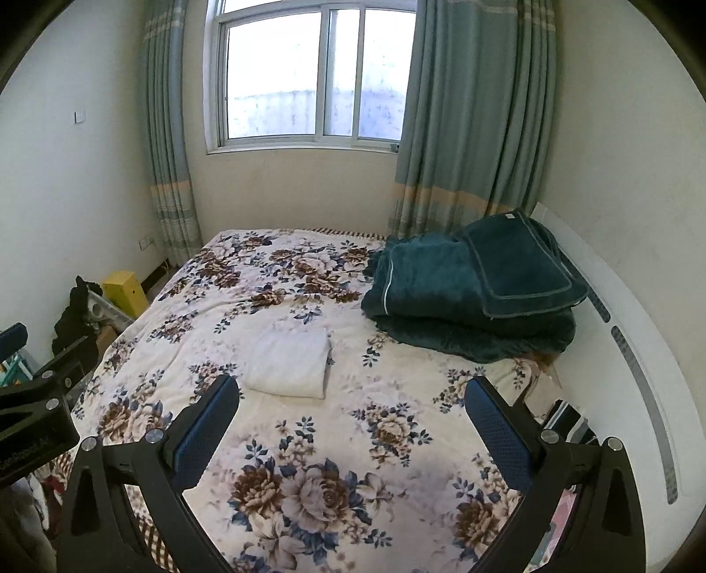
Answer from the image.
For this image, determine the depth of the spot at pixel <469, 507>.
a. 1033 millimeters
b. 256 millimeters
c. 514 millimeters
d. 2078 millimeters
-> c. 514 millimeters
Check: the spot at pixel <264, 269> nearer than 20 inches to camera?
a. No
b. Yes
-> a. No
